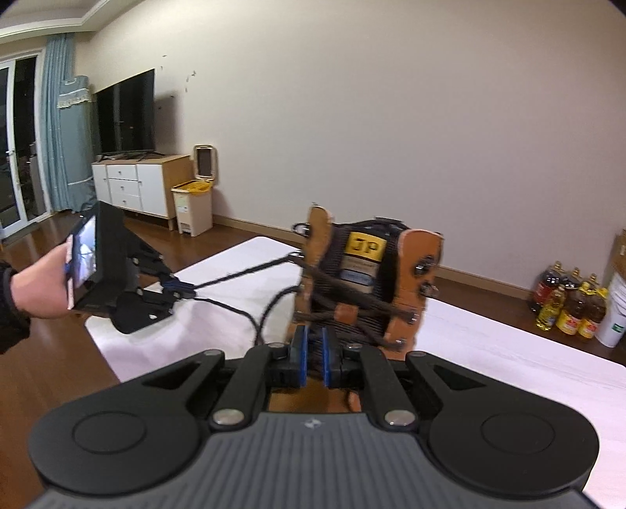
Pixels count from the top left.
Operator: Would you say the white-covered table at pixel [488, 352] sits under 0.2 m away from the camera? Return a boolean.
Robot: False
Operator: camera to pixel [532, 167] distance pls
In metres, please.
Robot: About 1.142 m.
